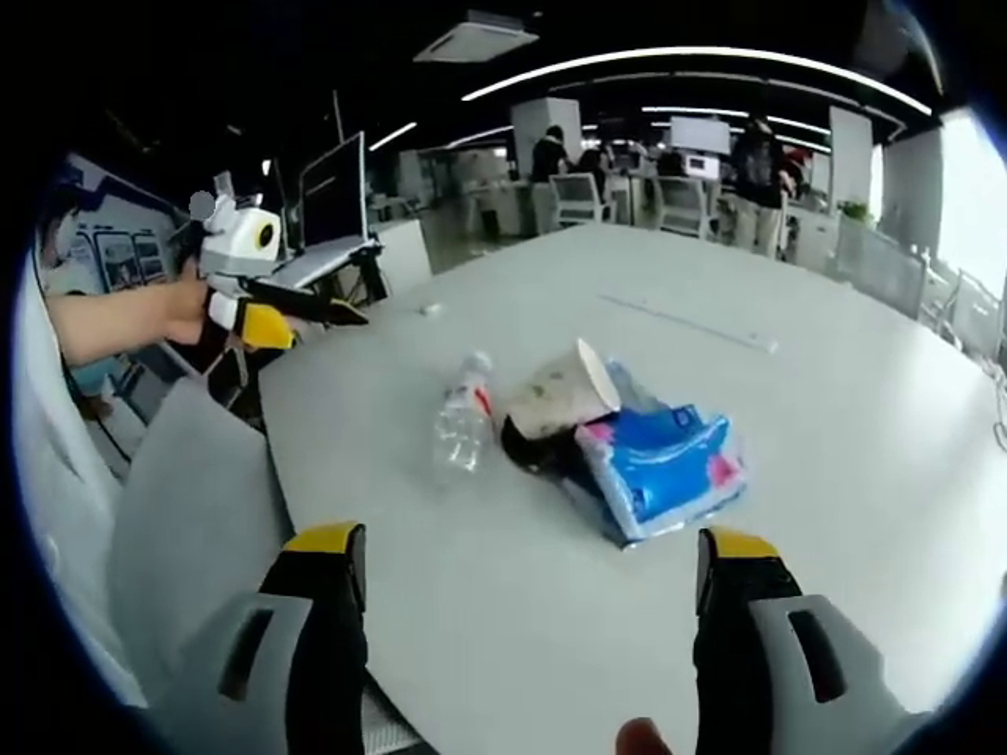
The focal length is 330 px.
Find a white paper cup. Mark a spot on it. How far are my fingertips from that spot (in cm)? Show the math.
Where the fingertips would meet: at (552, 520), depth ≈ 12.8 cm
White paper cup: at (571, 392), depth ≈ 25.9 cm
Ahead = object depth − fingertip depth = 25.9 − 12.8 = 13.1 cm
Right of the fingertips ≈ 2.5 cm
Down from the fingertips ≈ -4.9 cm
Total distance = √(ahead² + right² + down²) = √(13.1² + 2.5² + (-4.9)²) = 14.2 cm
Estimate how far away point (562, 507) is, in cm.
25.9
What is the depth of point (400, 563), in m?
0.23
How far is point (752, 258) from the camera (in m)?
0.73
